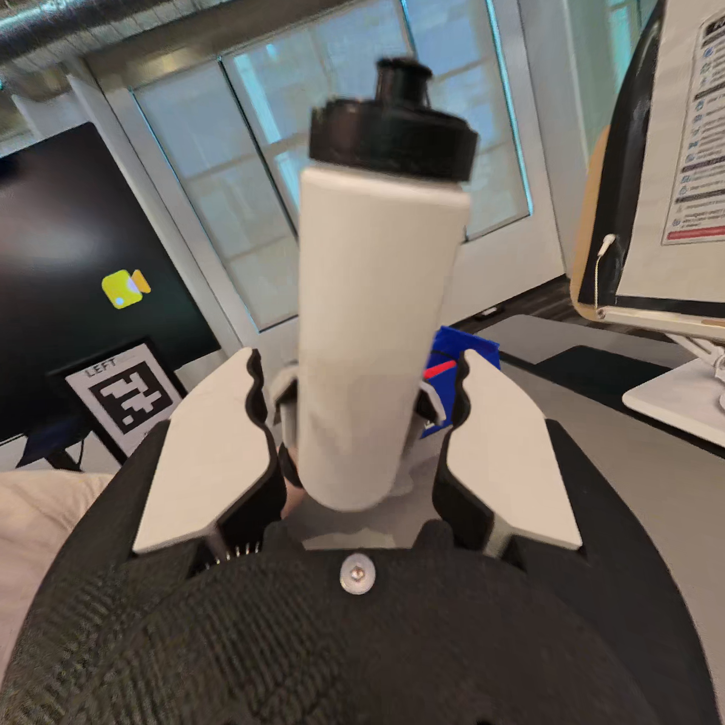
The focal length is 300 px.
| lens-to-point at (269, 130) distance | 256.1cm |
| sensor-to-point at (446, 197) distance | 10.6cm |
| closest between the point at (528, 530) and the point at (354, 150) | The point at (528, 530) |
